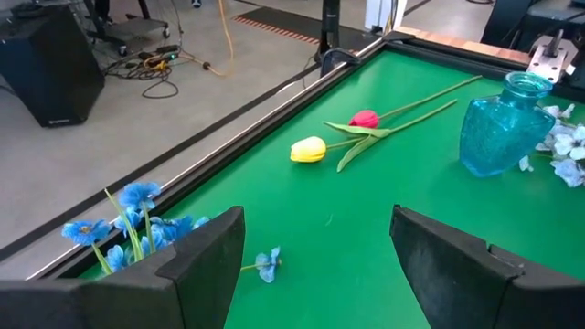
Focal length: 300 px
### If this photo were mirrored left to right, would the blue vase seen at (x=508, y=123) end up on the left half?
Yes

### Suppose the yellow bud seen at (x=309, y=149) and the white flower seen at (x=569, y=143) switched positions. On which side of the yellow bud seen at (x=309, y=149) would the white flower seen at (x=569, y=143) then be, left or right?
Left

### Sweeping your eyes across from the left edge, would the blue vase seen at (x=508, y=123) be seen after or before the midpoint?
After

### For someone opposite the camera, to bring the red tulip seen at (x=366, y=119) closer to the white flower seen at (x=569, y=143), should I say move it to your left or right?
Left

